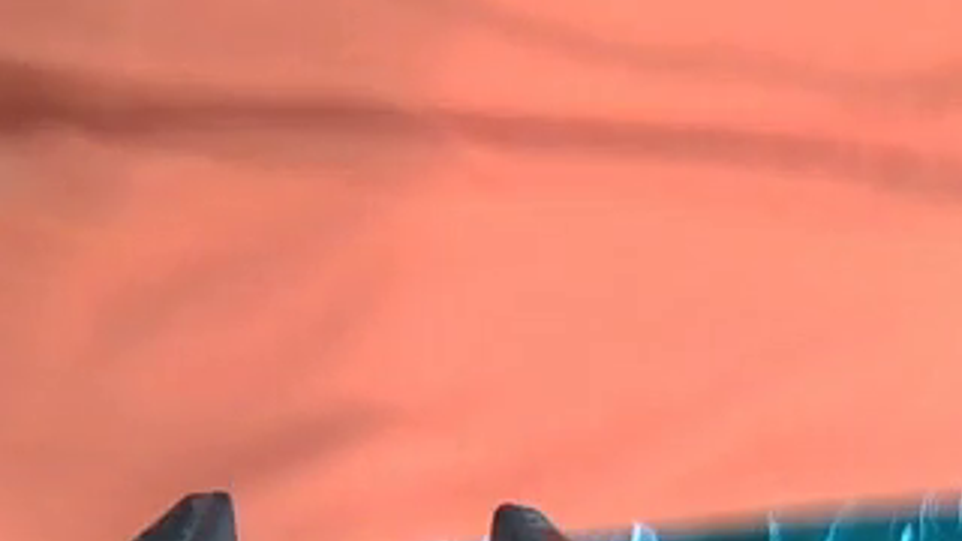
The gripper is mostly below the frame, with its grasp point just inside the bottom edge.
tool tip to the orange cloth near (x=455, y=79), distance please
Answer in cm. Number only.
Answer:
15.3
